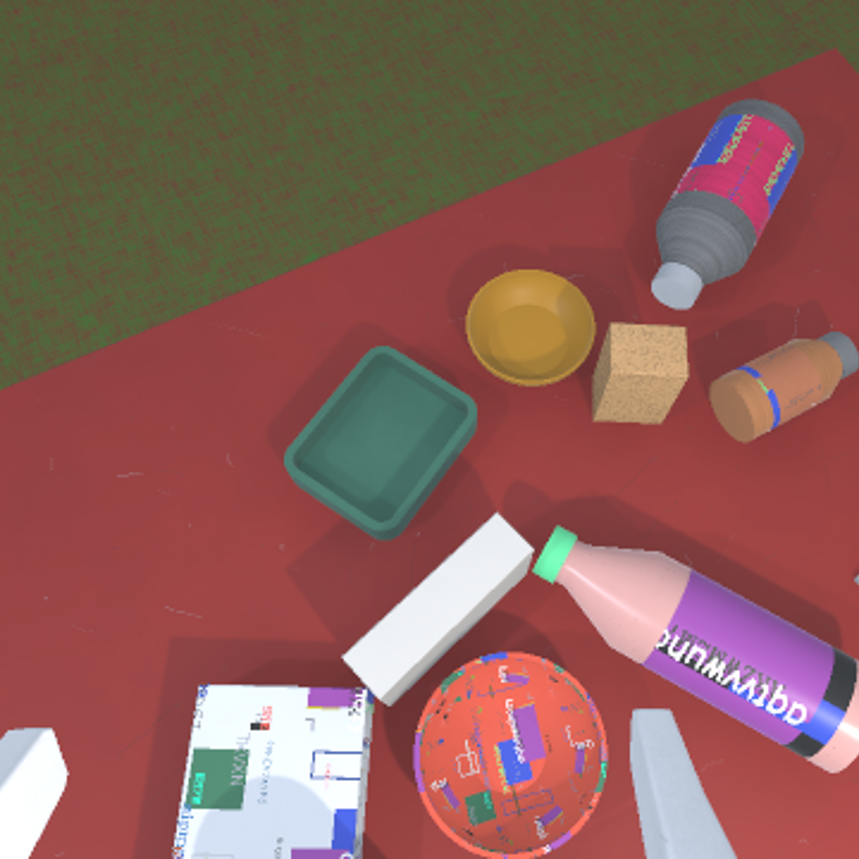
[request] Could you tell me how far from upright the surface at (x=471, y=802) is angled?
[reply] 46 deg
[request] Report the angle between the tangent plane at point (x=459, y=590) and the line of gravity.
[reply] 90 deg
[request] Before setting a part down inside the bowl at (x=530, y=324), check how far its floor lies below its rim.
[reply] 1.9 centimeters
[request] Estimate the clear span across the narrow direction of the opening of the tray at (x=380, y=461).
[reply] 7.1 centimeters
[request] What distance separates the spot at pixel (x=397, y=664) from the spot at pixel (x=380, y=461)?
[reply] 14.1 centimeters
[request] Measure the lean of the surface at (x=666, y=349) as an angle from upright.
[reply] 90 deg
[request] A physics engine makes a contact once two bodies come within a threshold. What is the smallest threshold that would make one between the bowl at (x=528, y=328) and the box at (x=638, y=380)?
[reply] 0.7 centimeters
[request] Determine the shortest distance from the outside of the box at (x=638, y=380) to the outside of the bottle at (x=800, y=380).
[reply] 2.8 centimeters
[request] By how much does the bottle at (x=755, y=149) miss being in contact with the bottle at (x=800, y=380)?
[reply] 5.0 centimeters
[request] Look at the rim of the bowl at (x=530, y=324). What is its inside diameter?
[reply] 7.9 centimeters
